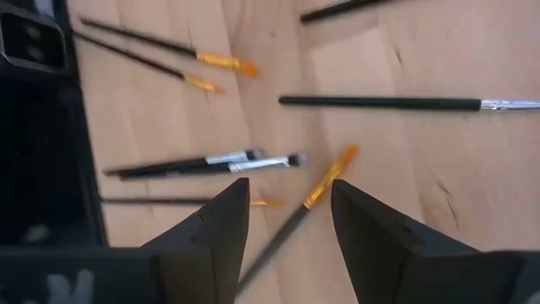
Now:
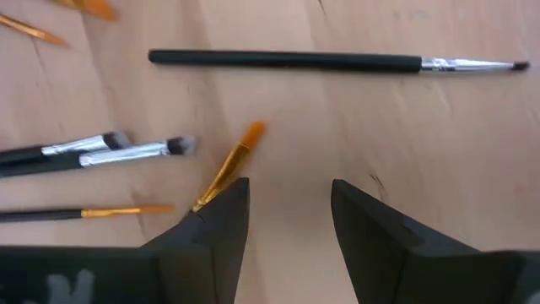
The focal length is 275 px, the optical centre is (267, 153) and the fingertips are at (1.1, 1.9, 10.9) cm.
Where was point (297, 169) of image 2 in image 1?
[381, 180]
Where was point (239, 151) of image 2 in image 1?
[338, 165]
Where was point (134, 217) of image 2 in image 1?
[260, 208]
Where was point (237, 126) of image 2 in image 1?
[337, 147]
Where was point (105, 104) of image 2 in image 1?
[246, 130]
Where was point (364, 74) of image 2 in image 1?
[434, 112]
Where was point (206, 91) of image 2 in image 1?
[316, 123]
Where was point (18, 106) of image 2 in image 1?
[192, 131]
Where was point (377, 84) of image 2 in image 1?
[445, 119]
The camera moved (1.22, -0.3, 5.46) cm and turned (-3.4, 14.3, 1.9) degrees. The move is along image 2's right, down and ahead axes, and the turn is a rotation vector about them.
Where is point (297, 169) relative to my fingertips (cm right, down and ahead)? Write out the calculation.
Match in image 1: (381, 180)
Lens distortion: small
With the camera's turn undone = (381, 180) rotated by (3.4, -14.3, -1.9) degrees = (307, 160)
Disparity in x = 307 − 297 = 10 px
Pixels from centre = 307 − 267 = 40 px
Depth = (focal length × move right − pixels from centre × move ahead) ÷ disparity = (275 × 1.22 − 40 × 5.46) ÷ 10 = (335.5 − 218.4) ÷ 10 = 117.1 ÷ 10 = 11.7 cm
Right of the camera = (x − centre x) × depth ÷ focal length = (297 − 267) × 11.7 ÷ 275 = 1.3 cm
Down from the camera = (y − centre y) × depth ÷ focal length = (169 − 153) × 11.7 ÷ 275 = 0.7 cm
From the fingertips = (right, down, depth) − fingertips = (1.3, 0.7, 11.7) − (1.1, 1.9, 10.9) = (0.2, -1.2, 0.8) cm
If I closed now, would that point be between the fingertips? maybe
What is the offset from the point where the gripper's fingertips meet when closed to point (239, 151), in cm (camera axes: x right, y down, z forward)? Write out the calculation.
Match in image 1: (338, 165)
Lens distortion: small
With the camera's turn undone = (338, 165) rotated by (3.4, -14.3, -1.9) degrees = (268, 147)
Disparity in x = 268 − 239 = 29 px
Pixels from centre = 268 − 267 = 1 px
Depth = (focal length × move right − pixels from centre × move ahead) ÷ disparity = (275 × 1.22 − 1 × 5.46) ÷ 29 = (335.5 − 5.46) ÷ 29 = 330.04 ÷ 29 = 11.4 cm
Right of the camera = (x − centre x) × depth ÷ focal length = (239 − 267) × 11.4 ÷ 275 = -1.2 cm
Down from the camera = (y − centre y) × depth ÷ focal length = (151 − 153) × 11.4 ÷ 275 = -0.1 cm
From the fingertips = (right, down, depth) − fingertips = (-1.2, -0.1, 11.4) − (1.1, 1.9, 10.9) = (-2.3, -2.0, 0.5) cm
If I closed now, would that point be between the fingertips? maybe
